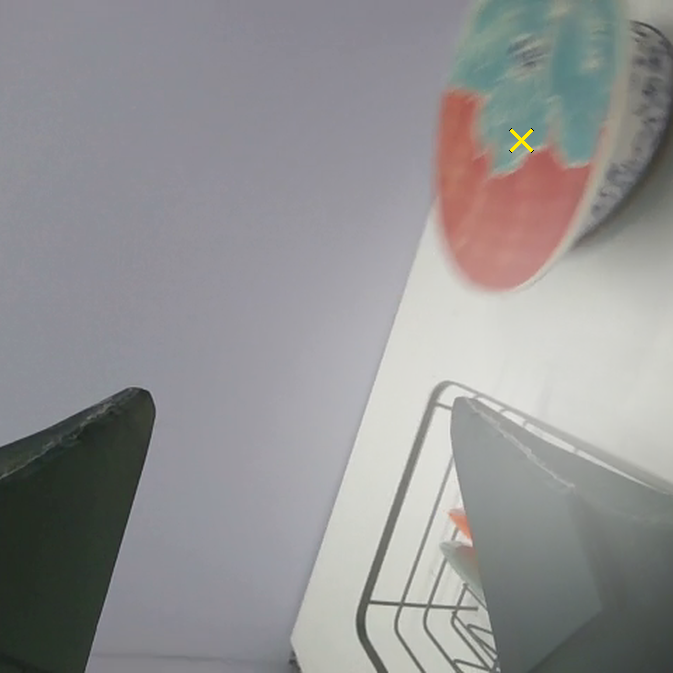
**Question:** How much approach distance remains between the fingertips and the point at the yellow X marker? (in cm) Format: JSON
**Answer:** {"answer_cm": 27.0}

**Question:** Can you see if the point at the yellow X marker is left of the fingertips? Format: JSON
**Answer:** {"answer": false}

